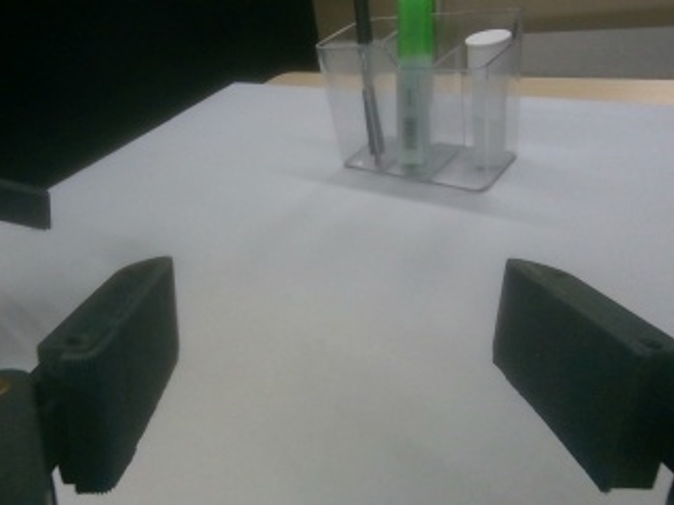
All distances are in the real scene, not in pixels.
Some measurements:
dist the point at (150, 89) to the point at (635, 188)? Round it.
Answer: Approximately 116 centimetres
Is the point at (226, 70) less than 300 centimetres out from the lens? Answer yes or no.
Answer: Yes
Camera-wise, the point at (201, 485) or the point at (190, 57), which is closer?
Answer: The point at (201, 485)
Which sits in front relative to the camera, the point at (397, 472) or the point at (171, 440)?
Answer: The point at (397, 472)
